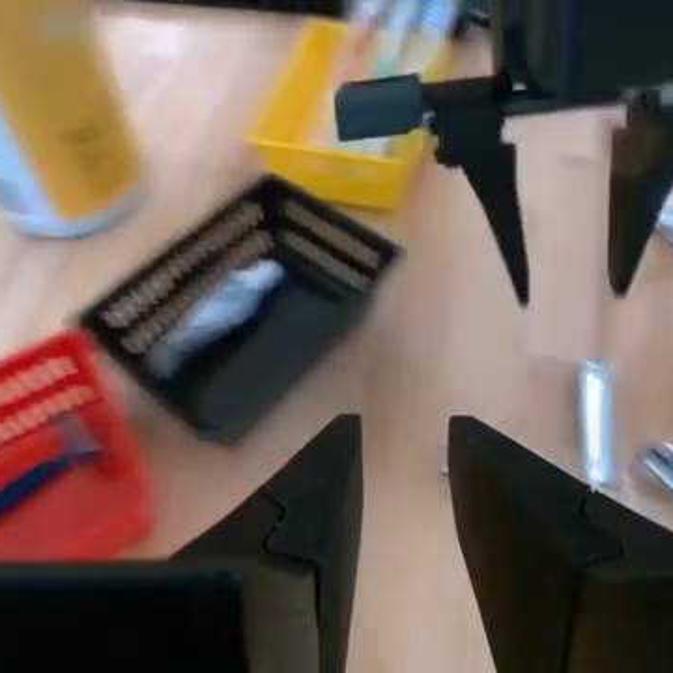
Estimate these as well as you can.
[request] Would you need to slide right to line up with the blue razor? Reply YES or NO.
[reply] NO.
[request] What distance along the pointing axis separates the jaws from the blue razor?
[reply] The blue razor: 17.3 cm.
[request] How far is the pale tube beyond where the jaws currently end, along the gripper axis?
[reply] Approximately 24.6 cm.
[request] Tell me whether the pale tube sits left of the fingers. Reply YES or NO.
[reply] YES.
